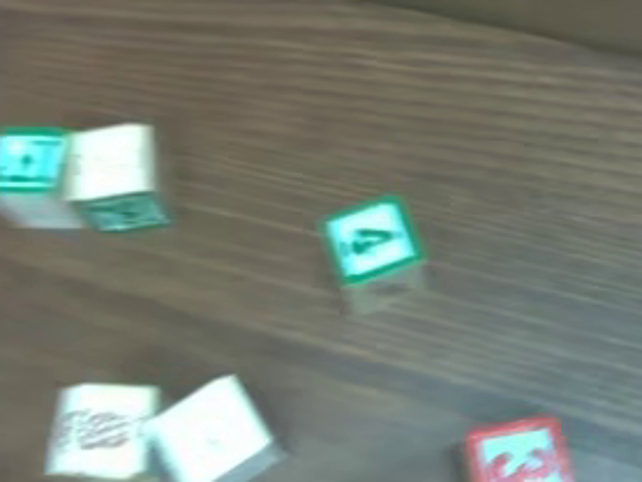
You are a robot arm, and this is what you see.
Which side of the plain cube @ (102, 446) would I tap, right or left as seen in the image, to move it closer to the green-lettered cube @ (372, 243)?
left
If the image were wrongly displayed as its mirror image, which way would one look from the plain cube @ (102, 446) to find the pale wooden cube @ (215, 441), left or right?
left
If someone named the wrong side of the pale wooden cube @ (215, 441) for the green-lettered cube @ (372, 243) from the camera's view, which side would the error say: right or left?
left
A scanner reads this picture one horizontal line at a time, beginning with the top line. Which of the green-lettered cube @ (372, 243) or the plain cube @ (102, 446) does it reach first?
the green-lettered cube
